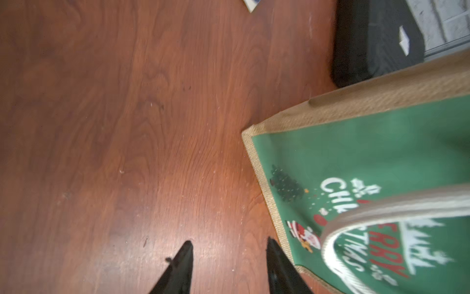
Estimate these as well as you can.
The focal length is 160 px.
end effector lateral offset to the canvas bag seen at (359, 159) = 0.11 m to the right
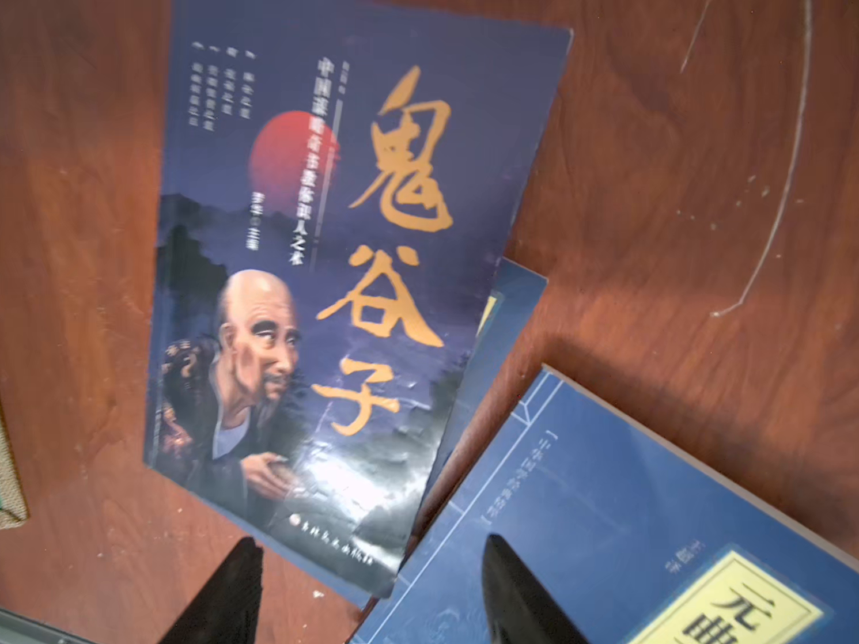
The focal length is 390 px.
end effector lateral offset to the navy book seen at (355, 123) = 0.01 m to the left
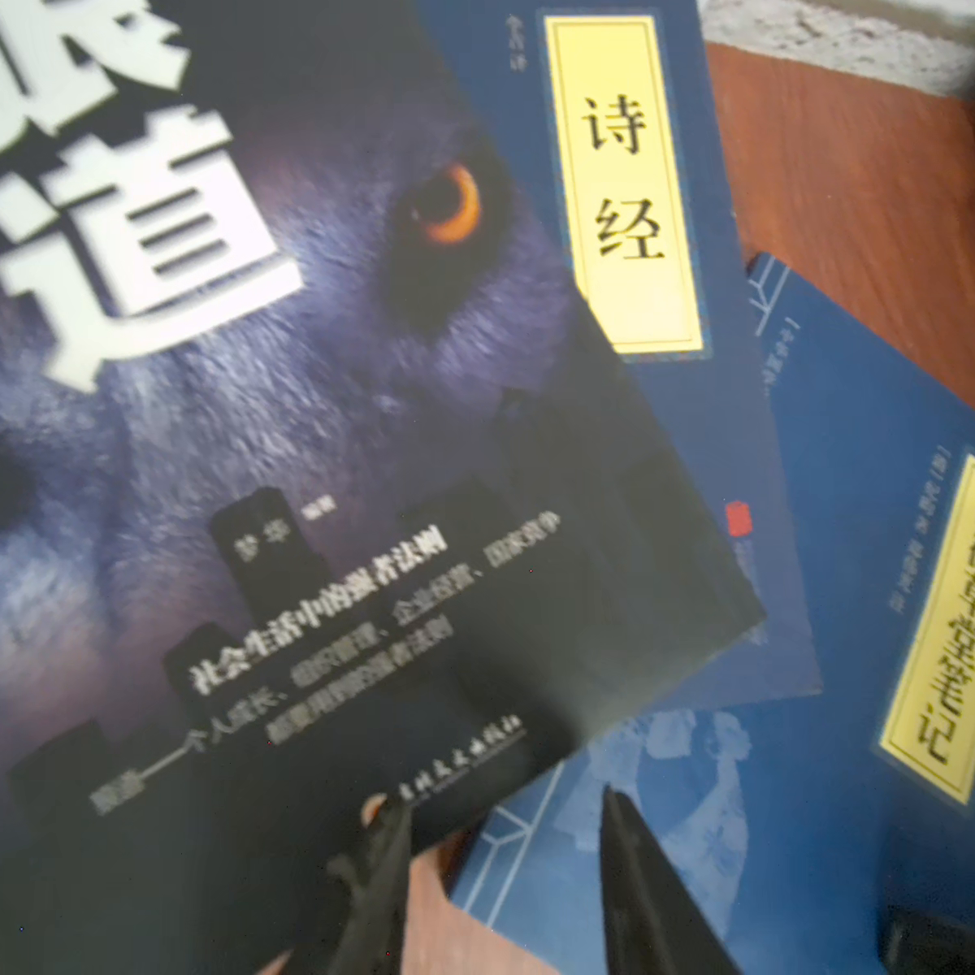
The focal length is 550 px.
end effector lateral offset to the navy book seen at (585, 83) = 0.02 m to the right
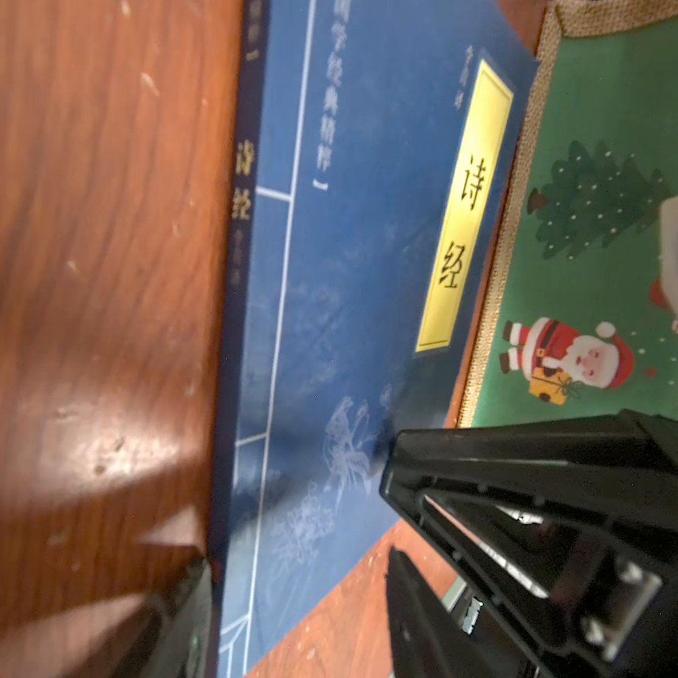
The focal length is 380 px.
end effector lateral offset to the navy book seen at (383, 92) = 0.02 m to the right
